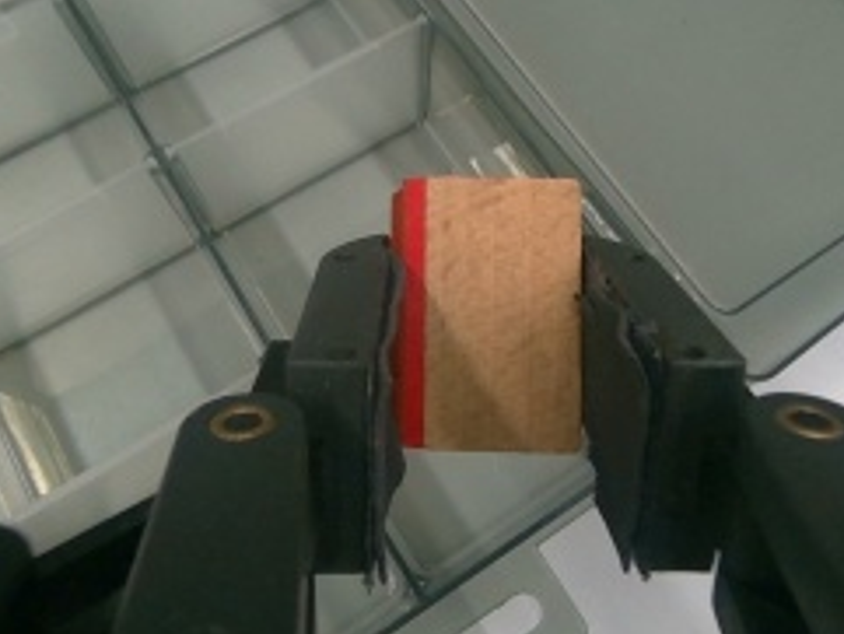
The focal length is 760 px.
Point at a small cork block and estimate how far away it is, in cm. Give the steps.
Position in the image: (485, 236)
Opposite edges: (486, 180), (486, 450)
Apparent size = 450 - 180 = 270 px
Real size ~ 3.0 cm
Depth = focal length * real size / apparent size = 760 * 3.0 / 270 = 8.4 cm
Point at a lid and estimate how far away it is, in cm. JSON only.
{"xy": [793, 103], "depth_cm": 20.0}
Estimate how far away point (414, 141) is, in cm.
19.7
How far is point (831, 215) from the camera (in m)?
0.187
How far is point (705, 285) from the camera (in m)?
0.177
